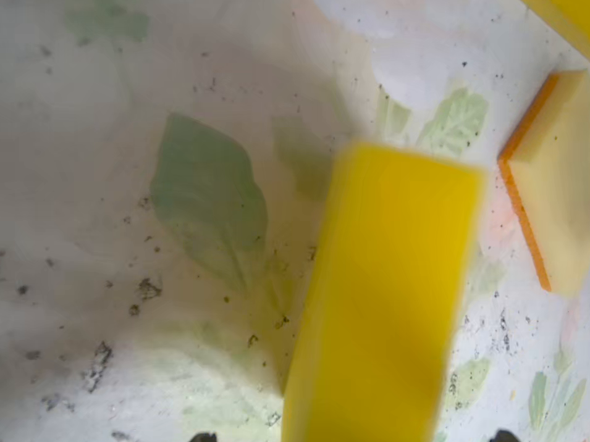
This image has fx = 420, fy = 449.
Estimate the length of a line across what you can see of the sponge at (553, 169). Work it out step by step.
Real size ≈ 12.6 cm
Edge pixels: (538, 93), (578, 289)
Size in the image = √((578 − 538)² + (289 − 93)²) = 200 px
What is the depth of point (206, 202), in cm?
11.9
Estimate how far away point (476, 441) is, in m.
0.26
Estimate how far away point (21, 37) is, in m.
0.09
